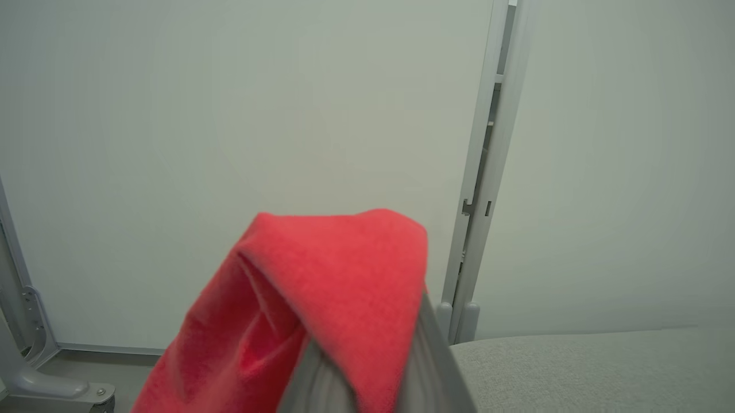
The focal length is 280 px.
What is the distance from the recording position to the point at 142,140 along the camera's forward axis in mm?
526

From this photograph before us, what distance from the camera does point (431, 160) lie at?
0.584 metres

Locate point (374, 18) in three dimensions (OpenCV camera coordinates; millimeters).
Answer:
(13, -336, 494)

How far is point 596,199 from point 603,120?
176 mm

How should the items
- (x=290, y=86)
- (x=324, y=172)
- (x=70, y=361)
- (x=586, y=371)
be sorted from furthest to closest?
(x=70, y=361), (x=324, y=172), (x=290, y=86), (x=586, y=371)

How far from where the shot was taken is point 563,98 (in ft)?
1.841

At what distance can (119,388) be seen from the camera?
639 mm

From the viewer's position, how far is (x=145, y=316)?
642 millimetres

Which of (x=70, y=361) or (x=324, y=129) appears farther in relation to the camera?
(x=70, y=361)

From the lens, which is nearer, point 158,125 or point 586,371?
point 586,371

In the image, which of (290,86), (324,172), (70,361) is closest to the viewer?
(290,86)

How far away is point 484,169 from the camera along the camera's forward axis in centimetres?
60.4

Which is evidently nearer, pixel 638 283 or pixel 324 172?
pixel 324 172

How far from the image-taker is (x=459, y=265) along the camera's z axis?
2.167 ft

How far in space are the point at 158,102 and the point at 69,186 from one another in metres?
0.266

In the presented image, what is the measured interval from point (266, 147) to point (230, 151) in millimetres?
70

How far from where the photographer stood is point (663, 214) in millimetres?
655

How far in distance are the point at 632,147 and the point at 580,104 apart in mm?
170

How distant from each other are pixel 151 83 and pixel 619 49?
90.4 cm

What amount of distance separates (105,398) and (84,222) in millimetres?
366

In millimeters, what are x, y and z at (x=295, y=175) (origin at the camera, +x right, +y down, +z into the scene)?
(-144, -63, 572)

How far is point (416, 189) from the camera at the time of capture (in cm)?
59.9

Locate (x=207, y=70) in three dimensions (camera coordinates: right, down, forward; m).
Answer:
(-0.287, -0.245, 0.497)
